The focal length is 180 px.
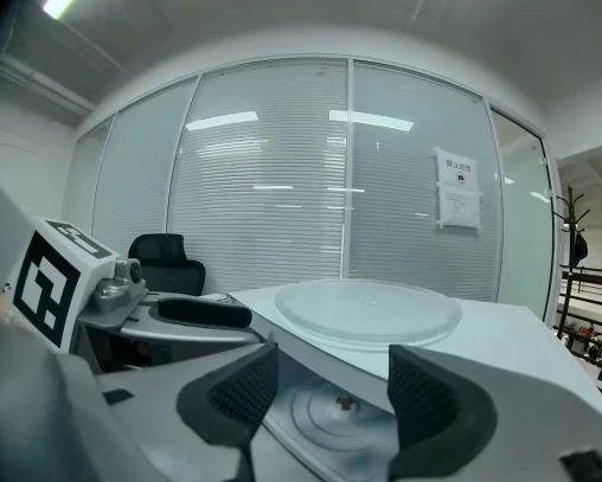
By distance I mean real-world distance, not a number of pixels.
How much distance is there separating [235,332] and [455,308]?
0.284 m

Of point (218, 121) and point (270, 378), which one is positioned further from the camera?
point (218, 121)

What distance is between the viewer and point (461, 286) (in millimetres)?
760

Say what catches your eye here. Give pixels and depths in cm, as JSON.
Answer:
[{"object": "small drive hub", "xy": [341, 402], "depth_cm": 25.7}]

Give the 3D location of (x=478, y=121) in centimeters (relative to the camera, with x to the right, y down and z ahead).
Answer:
(117.9, -89.1, 76.9)

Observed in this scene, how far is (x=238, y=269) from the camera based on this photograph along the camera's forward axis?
0.931m

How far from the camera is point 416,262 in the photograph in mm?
810

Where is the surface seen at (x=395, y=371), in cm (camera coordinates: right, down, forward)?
(4.6, 6.6, 6.9)

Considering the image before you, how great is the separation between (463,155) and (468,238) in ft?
1.727

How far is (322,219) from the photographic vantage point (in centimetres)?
88.5

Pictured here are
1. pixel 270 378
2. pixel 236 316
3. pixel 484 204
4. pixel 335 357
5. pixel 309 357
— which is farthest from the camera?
pixel 484 204

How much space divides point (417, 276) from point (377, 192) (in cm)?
49.6

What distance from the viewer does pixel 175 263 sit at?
867 millimetres

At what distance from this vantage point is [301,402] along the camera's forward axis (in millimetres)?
268

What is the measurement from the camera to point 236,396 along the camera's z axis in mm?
55

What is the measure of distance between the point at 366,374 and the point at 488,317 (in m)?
0.200

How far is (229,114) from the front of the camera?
987 mm

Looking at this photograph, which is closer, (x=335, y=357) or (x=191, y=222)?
(x=335, y=357)
